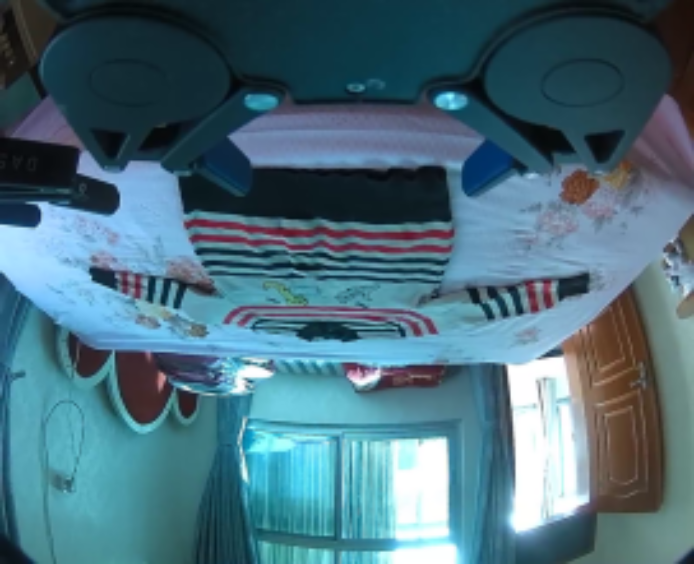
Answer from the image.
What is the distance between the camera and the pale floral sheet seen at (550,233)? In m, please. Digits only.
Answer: 0.45
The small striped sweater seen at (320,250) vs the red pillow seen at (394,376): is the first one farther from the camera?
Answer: No.
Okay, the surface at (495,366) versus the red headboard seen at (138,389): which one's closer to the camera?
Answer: red headboard seen at (138,389)
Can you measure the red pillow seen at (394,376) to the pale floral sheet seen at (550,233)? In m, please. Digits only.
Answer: 1.73
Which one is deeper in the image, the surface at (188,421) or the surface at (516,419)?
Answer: surface at (516,419)
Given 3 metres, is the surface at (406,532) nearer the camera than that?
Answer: Yes.
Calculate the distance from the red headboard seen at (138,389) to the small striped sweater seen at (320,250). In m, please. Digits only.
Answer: 1.75
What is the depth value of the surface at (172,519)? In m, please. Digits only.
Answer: 1.54
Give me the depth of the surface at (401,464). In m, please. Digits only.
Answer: 2.10
